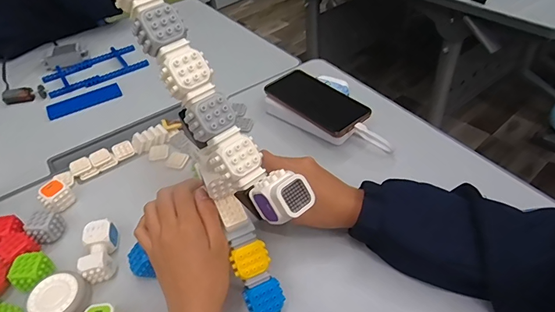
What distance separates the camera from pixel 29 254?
43.3 centimetres

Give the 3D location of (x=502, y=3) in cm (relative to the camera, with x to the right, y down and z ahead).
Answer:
(64.0, -43.2, 110.6)

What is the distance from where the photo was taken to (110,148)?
0.59 m

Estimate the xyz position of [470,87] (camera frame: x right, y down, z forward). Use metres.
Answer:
(0.747, -0.267, 1.509)

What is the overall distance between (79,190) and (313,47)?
3.553ft

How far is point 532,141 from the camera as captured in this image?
145.4 cm

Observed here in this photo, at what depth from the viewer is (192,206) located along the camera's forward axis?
376mm

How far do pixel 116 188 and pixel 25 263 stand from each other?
0.15 metres

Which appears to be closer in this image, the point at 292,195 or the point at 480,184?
the point at 292,195

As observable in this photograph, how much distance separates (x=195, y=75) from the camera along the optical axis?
1.013ft

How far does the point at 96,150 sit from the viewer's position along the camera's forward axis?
22.88 inches

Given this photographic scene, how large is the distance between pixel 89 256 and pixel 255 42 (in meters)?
0.56

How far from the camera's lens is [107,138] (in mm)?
598

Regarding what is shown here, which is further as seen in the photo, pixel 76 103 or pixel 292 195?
pixel 76 103

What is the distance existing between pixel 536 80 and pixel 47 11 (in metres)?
1.58

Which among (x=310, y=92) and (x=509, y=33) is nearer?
(x=310, y=92)

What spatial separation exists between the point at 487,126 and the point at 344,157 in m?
1.25

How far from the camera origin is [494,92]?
149.2cm

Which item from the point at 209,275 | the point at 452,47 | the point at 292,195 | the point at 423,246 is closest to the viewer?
the point at 292,195

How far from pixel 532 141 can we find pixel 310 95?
124.5cm

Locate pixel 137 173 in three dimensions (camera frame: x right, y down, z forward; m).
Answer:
(-0.201, 0.025, 0.559)

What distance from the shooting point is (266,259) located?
1.252 ft

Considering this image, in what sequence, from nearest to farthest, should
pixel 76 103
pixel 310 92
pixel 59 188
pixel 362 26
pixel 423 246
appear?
pixel 423 246
pixel 59 188
pixel 310 92
pixel 76 103
pixel 362 26
